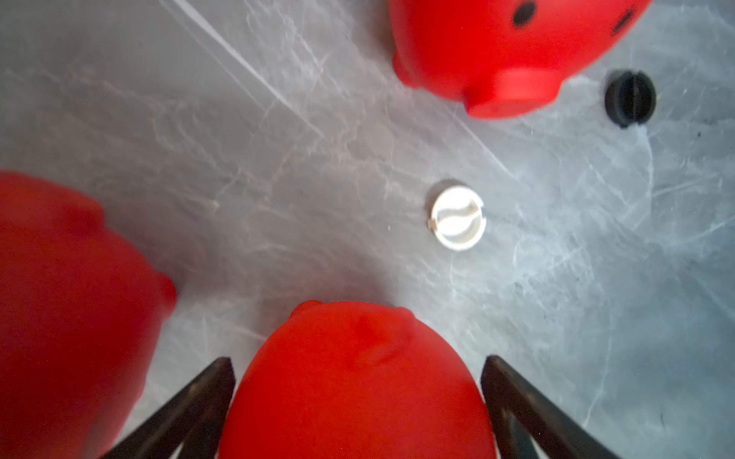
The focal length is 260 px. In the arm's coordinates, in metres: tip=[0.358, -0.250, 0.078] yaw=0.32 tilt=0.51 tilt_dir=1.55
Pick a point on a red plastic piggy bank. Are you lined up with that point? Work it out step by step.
Red plastic piggy bank: pixel (88, 303)
Going straight down, the gripper lands at: (359, 371)
Error right in the image ≈ -0.086 m
Error up in the image ≈ 0.027 m
Image right, in the arm's axes = (cos(yaw), sin(yaw)) = (cos(0.32), sin(0.32)) = (0.949, 0.315)
Image up, in the arm's axes = (-sin(yaw), cos(yaw)) = (-0.315, 0.949)
Move = error right · image right + error up · image up = -0.086 · (0.949, 0.315) + 0.027 · (-0.315, 0.949) = (-0.090, -0.001) m
Goal = tip + move = (0.358, -0.250) + (-0.090, -0.001) = (0.268, -0.251) m
Length of the move = √((-0.090)² + (-0.001)²) = 0.090 m
Lined up (within 0.02 m)? 0.090 ≥ 0.02, so no
